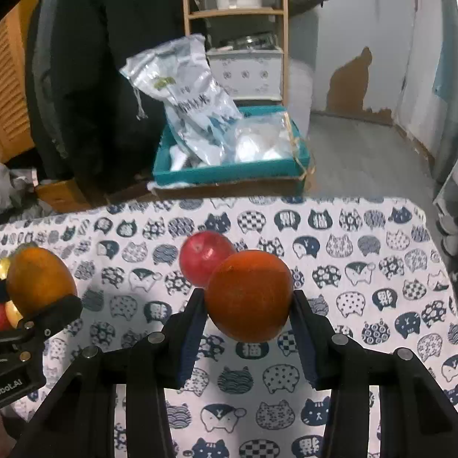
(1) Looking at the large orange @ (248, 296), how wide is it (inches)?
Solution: About 1.5 inches.
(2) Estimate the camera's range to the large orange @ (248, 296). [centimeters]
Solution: I'd estimate 9.5 centimeters.
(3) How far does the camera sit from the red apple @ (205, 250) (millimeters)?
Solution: Depth: 257 millimeters.
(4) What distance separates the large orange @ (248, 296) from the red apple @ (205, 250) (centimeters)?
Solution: roughly 17.0 centimeters
